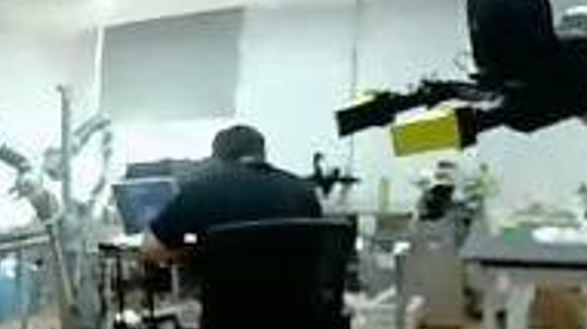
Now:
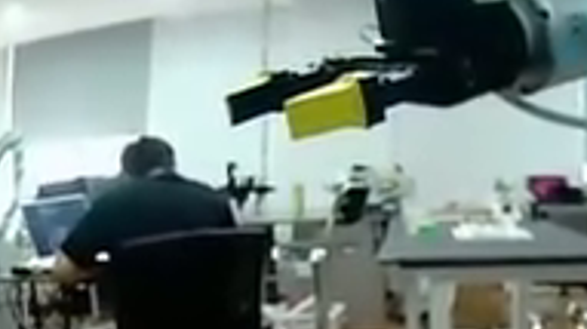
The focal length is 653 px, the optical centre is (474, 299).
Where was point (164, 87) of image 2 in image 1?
[253, 75]
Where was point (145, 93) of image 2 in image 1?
[235, 80]
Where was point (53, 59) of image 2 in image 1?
[143, 43]
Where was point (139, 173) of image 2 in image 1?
[230, 160]
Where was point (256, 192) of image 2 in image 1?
[342, 182]
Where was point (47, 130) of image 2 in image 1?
[135, 111]
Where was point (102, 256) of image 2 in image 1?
[190, 238]
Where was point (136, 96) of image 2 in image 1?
[225, 83]
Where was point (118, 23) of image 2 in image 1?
[209, 10]
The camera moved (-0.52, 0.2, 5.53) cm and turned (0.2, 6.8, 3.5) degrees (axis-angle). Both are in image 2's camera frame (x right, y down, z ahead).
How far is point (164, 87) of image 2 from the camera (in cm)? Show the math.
Same point in image 1: (253, 75)
Lens distortion: too large to triangulate
Depth by eye: about 395.6 cm
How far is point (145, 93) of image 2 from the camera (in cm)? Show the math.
Same point in image 1: (235, 80)
Lens distortion: too large to triangulate
Depth by eye: about 395.3 cm
